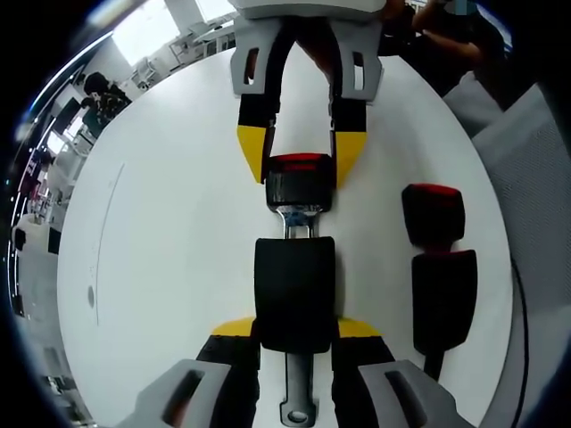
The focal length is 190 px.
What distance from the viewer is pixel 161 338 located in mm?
134

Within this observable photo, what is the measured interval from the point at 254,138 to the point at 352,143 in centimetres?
6.5

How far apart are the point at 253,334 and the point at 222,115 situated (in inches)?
9.99

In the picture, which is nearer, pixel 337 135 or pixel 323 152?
pixel 337 135

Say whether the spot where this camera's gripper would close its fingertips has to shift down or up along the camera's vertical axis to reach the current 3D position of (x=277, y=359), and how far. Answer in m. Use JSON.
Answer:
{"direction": "down", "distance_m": 0.042}

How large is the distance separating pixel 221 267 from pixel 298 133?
0.148 metres

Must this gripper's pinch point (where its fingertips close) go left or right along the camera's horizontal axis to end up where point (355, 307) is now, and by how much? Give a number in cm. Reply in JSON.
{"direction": "right", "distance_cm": 4.1}

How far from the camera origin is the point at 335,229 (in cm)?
14.3

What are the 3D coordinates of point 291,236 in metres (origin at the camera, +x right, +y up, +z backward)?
(-0.002, -0.006, -0.139)

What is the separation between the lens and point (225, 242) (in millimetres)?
153

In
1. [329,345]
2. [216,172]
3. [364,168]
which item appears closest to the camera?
[329,345]

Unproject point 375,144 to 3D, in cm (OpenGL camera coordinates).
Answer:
(8.0, 8.3, -16.2)

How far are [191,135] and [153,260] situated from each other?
0.170m

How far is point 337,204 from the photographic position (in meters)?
0.149

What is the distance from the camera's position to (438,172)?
14.4 cm

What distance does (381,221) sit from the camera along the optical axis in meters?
0.139

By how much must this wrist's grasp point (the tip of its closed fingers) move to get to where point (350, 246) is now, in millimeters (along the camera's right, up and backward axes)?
(38, 45, -22)

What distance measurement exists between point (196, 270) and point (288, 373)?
0.114 metres

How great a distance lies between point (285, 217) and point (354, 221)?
54mm

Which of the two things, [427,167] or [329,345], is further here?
[427,167]

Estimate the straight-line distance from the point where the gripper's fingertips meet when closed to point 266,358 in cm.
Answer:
5.0

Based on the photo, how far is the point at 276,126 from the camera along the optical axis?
186 mm

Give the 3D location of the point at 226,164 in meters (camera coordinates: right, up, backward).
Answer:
(-0.071, 0.066, -0.179)

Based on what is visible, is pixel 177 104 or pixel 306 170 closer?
pixel 306 170

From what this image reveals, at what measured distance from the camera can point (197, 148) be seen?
19.6 cm

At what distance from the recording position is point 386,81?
19.6 cm

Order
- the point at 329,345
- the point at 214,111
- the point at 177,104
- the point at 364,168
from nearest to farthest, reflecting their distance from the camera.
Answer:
the point at 329,345, the point at 364,168, the point at 214,111, the point at 177,104
